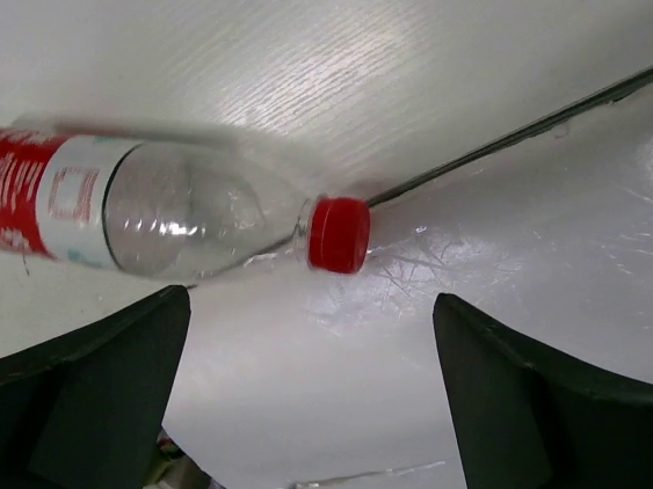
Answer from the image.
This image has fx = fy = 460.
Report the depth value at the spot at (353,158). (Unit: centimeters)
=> 20.9 centimeters
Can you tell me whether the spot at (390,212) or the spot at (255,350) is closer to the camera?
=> The spot at (390,212)
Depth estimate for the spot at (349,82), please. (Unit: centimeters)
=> 19.8 centimeters
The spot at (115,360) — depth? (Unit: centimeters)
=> 10.0 centimeters
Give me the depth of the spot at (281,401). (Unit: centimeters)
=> 27.0 centimeters
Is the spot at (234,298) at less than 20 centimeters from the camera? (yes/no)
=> No
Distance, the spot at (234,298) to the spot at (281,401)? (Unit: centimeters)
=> 7.0 centimeters
